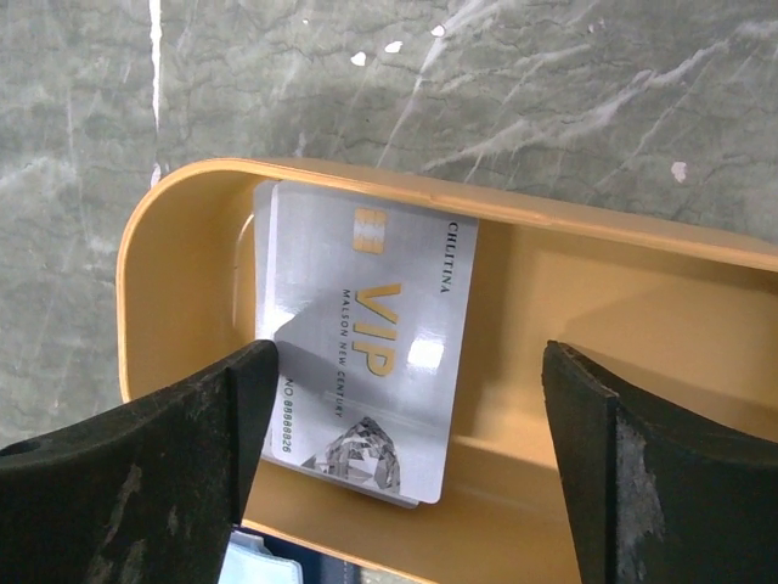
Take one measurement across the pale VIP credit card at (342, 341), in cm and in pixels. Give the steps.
Actual size ≈ 5.9 cm
Edges: (256, 330), (459, 358)
Size in pixels = √((459 − 256)² + (358 − 330)²) = 205 px
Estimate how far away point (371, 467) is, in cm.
15.3
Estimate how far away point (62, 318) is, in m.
0.21
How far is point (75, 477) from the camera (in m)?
0.07
